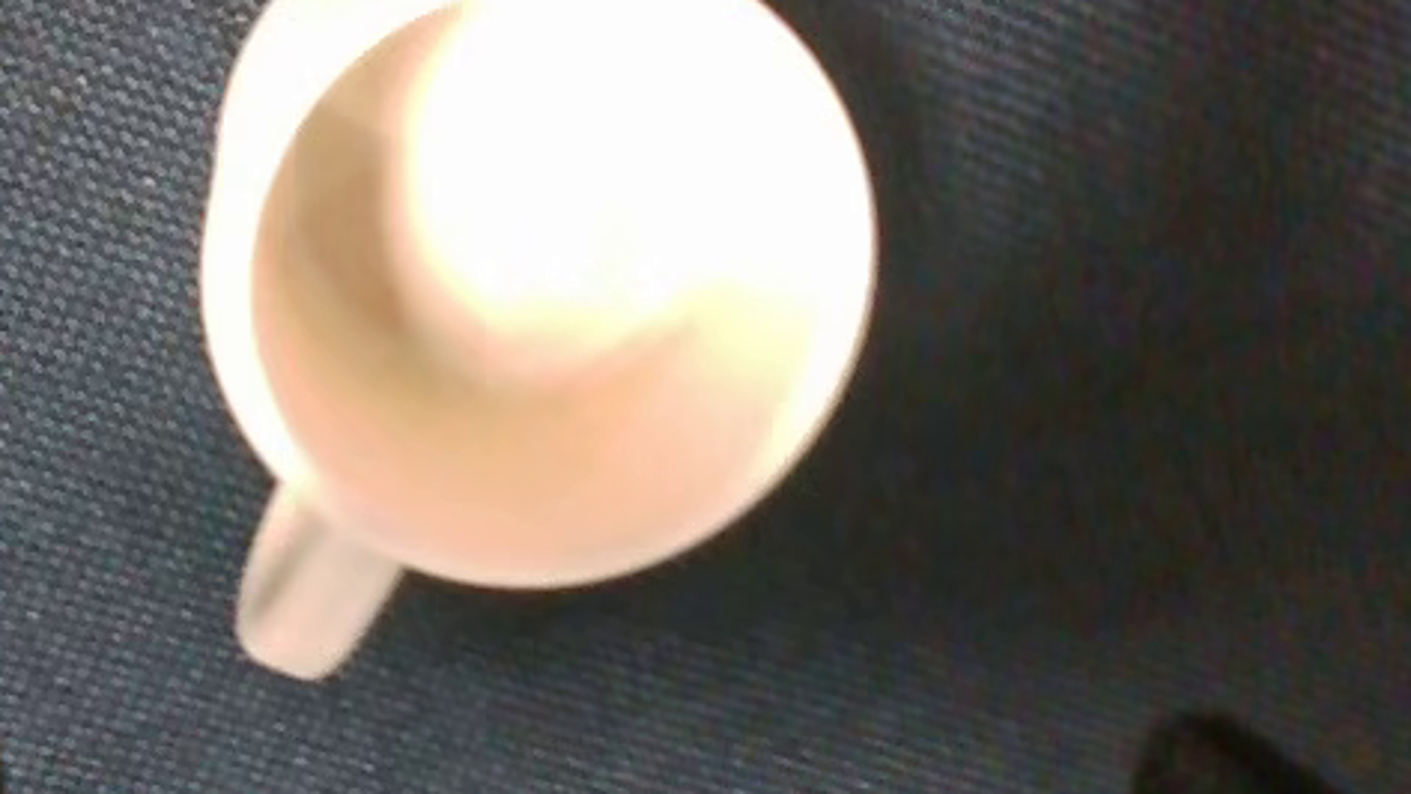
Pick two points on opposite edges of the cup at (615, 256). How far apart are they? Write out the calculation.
True size: about 5.3 cm
Opposite edges: (204, 302), (872, 228)
Apparent size = sqrt((872 - 204)^2 + (302 - 228)^2) = 672 px
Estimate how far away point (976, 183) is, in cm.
18.3
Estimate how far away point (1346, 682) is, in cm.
21.0
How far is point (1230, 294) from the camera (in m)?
0.19
